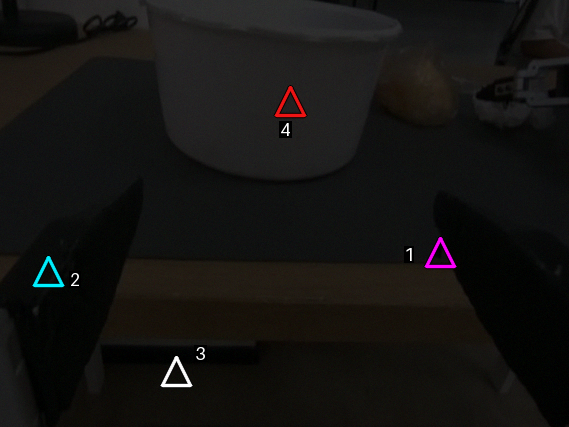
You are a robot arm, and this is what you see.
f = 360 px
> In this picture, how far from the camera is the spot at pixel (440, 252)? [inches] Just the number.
10.5
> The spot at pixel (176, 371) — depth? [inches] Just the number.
43.9
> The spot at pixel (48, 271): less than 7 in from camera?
Yes.
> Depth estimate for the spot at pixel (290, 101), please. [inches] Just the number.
10.1
